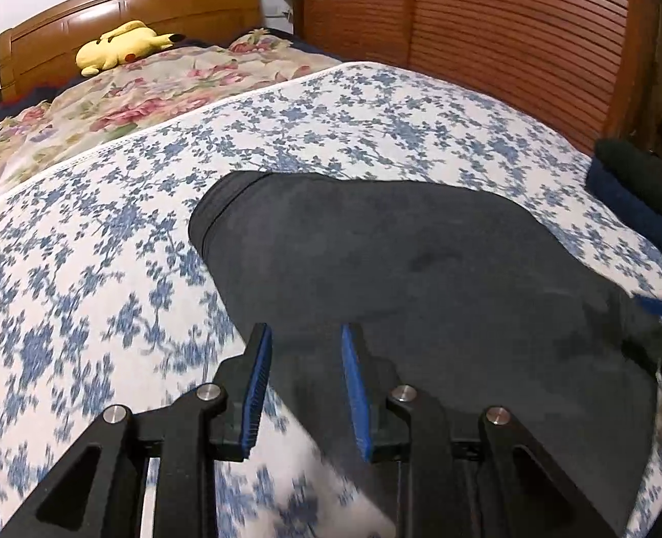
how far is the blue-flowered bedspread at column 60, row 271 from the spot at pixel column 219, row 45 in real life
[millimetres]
~1453 mm
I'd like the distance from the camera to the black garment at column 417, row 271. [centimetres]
~17 cm
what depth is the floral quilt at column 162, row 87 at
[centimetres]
~77 cm
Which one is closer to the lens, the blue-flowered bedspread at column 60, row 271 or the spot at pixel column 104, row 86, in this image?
The blue-flowered bedspread at column 60, row 271
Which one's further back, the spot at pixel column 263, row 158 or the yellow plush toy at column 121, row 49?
The yellow plush toy at column 121, row 49
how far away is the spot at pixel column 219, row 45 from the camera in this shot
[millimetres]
~1185 mm
